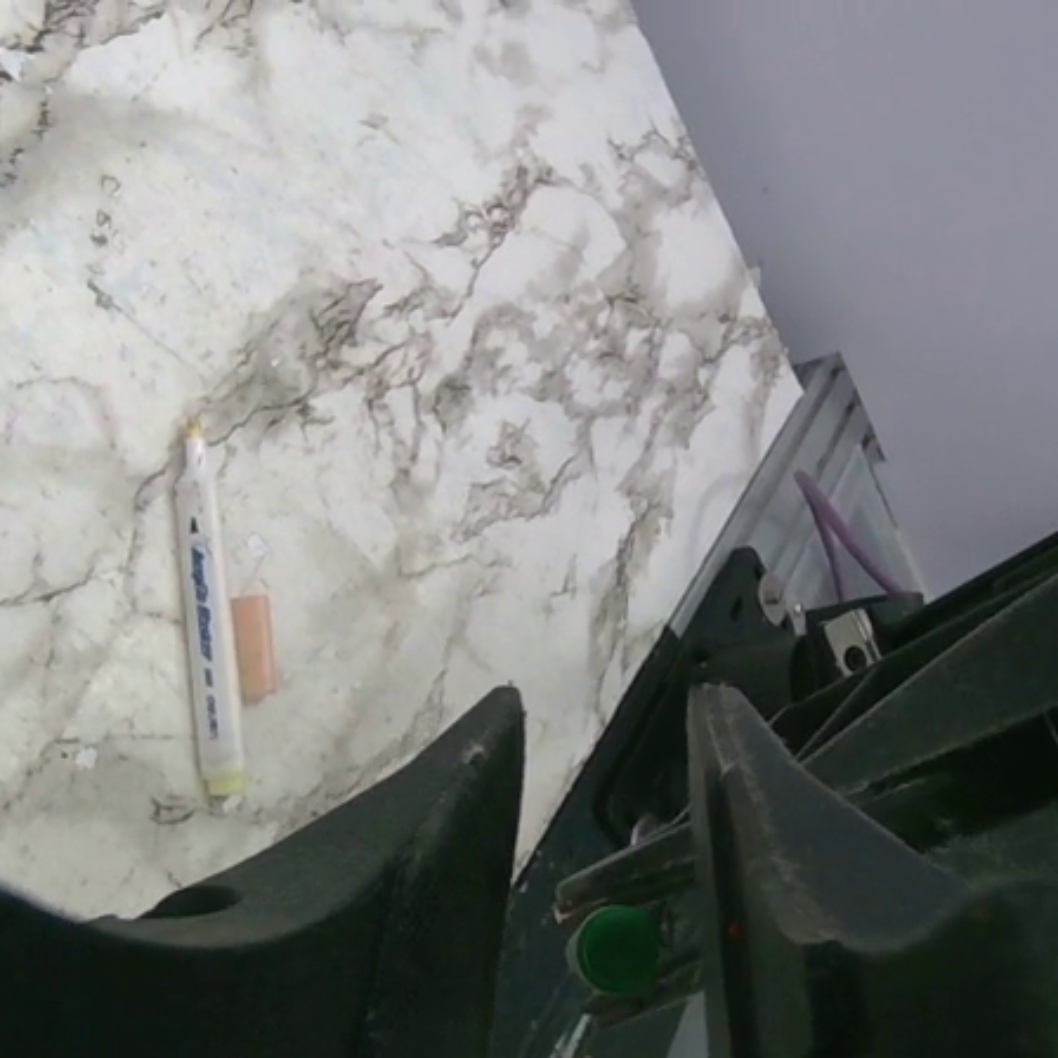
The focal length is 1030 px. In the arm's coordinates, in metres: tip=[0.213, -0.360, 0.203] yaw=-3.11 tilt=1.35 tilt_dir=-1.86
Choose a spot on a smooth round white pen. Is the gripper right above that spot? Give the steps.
Smooth round white pen: at (211, 650)
Where the gripper would land: (2, 788)
Gap right in the image: about 0.047 m
Gap up in the image: about 0.044 m
Image right, in the arm's axes = (cos(yaw), sin(yaw)) = (cos(-3.11), sin(-3.11)) = (-1.000, -0.032)
Image up, in the arm's axes = (-sin(yaw), cos(yaw)) = (0.032, -1.000)
Move = gap right * image right + gap up * image up = 0.047 * (-1.000, -0.032) + 0.044 * (0.032, -1.000) = (-0.046, -0.046) m
Goal = tip + move = (0.213, -0.360) + (-0.046, -0.046) = (0.167, -0.406) m
Distance to move = sqrt((-0.046)^2 + (-0.046)^2) = 0.065 m
Lined up (within 0.02 m)? 0.065 >= 0.02, so no
